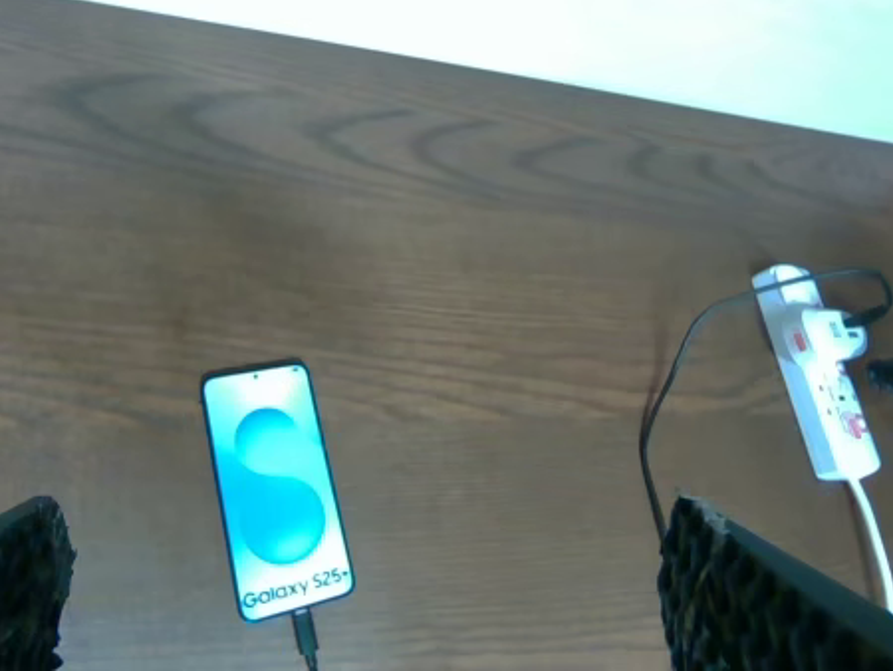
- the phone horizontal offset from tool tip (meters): 0.065 left
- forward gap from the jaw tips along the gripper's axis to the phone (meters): 0.256
